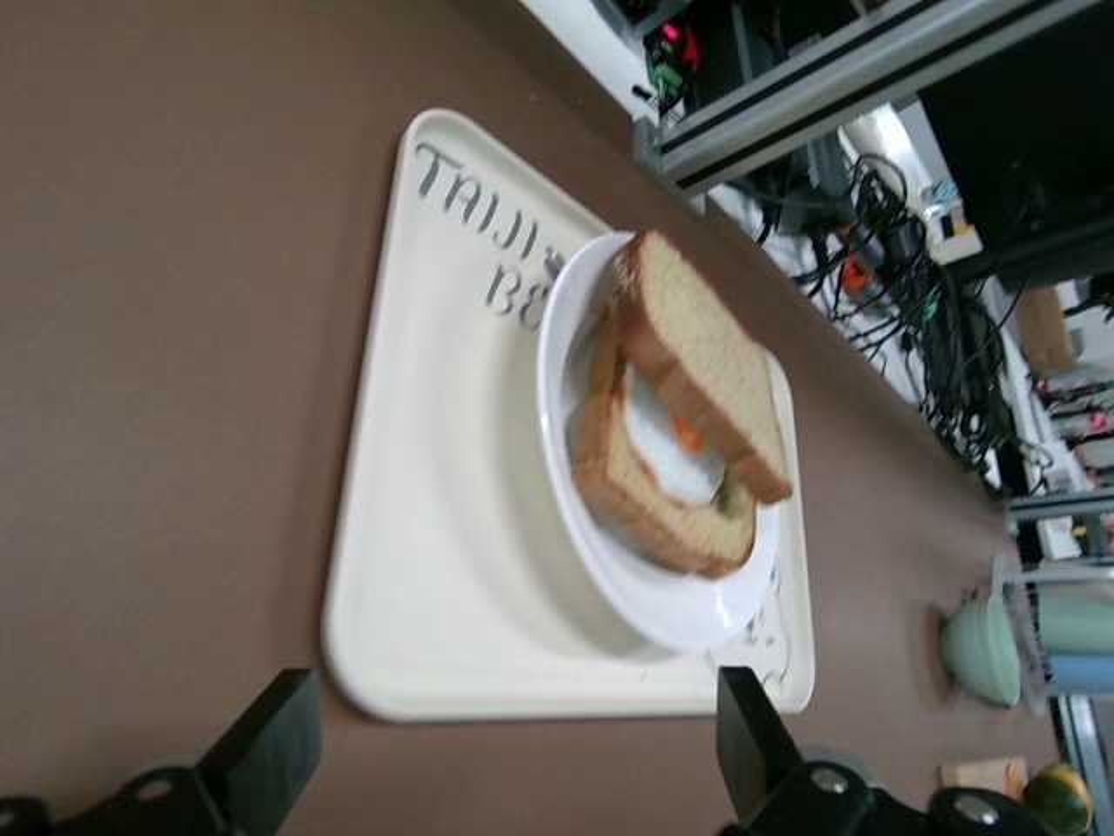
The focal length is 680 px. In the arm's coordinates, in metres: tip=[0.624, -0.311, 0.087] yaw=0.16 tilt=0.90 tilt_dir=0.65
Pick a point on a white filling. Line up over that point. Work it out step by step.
White filling: at (690, 474)
Going straight down, the gripper lands at: (341, 669)
Error right in the image: about 0.180 m
Error up in the image: about 0.087 m
Image right, in the arm's axes = (cos(yaw), sin(yaw)) = (cos(0.16), sin(0.16)) = (0.987, 0.159)
Image up, in the arm's axes = (-sin(yaw), cos(yaw)) = (-0.159, 0.987)
Move = error right * image right + error up * image up = 0.180 * (0.987, 0.159) + 0.087 * (-0.159, 0.987) = (0.164, 0.114) m
Goal = tip + move = (0.624, -0.311) + (0.164, 0.114) = (0.788, -0.197) m
Distance to move = sqrt(0.164^2 + 0.114^2) = 0.200 m
Lined up already (within 0.02 m)? 0.200 >= 0.02, so no
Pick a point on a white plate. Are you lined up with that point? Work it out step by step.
White plate: at (686, 613)
Going straight down, the gripper lands at: (341, 669)
Error right in the image: about 0.196 m
Error up in the image: about 0.017 m
Image right, in the arm's axes = (cos(yaw), sin(yaw)) = (cos(0.16), sin(0.16)) = (0.987, 0.159)
Image up, in the arm's axes = (-sin(yaw), cos(yaw)) = (-0.159, 0.987)
Move = error right * image right + error up * image up = 0.196 * (0.987, 0.159) + 0.017 * (-0.159, 0.987) = (0.191, 0.048) m
Goal = tip + move = (0.624, -0.311) + (0.191, 0.048) = (0.815, -0.263) m
Distance to move = sqrt(0.191^2 + 0.048^2) = 0.197 m
Lined up (within 0.02 m)? 0.197 >= 0.02, so no
